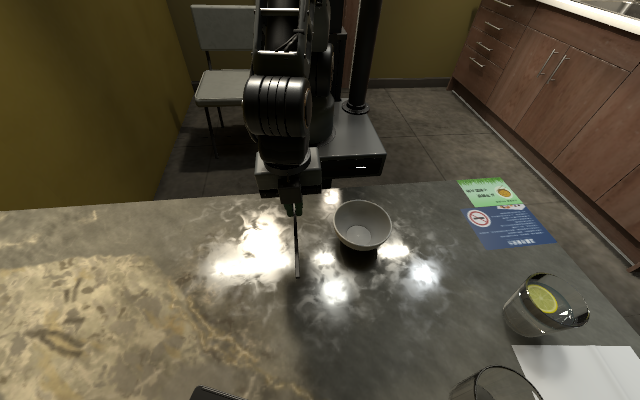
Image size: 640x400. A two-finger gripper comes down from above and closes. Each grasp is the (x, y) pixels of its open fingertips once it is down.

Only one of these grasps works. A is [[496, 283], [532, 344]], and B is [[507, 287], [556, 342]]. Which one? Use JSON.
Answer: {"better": "B", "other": "slips"}

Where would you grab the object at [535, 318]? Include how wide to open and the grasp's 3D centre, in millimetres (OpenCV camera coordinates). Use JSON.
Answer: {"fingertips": [[509, 286], [560, 339]], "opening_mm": 90, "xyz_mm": [341, 179, 425]}

